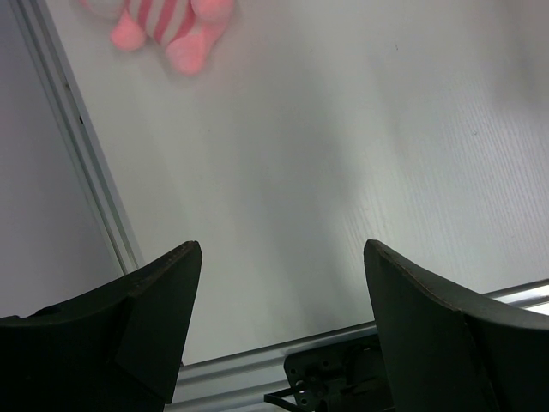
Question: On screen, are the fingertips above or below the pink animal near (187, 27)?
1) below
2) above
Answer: 1)

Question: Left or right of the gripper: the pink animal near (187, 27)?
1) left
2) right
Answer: 1)

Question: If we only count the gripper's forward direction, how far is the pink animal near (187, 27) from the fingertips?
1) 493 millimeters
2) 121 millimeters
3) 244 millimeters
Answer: 3)

